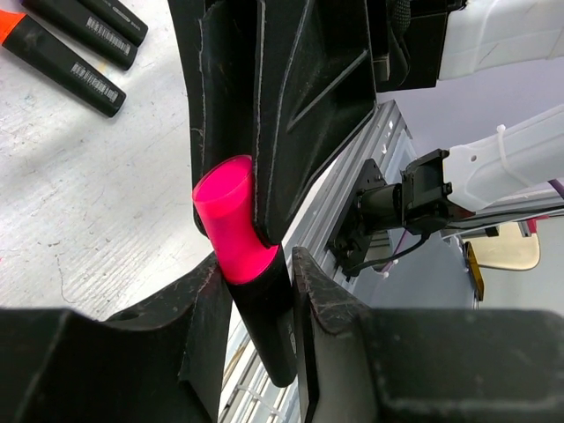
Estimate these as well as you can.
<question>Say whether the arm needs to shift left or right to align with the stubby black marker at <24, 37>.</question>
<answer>left</answer>
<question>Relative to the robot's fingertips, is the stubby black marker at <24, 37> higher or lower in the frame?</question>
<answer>higher</answer>
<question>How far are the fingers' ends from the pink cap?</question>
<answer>roughly 2.3 in</answer>
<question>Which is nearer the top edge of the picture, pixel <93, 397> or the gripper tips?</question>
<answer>the gripper tips</answer>
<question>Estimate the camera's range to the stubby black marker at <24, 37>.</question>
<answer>roughly 8.3 in</answer>
